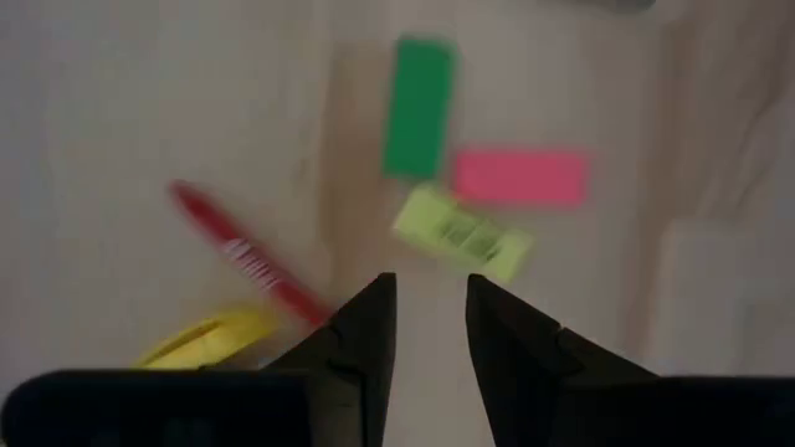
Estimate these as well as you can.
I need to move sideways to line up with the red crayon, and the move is 0.070m left.
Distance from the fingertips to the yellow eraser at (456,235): 0.047m.
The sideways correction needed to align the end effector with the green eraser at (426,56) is 0.001m left.
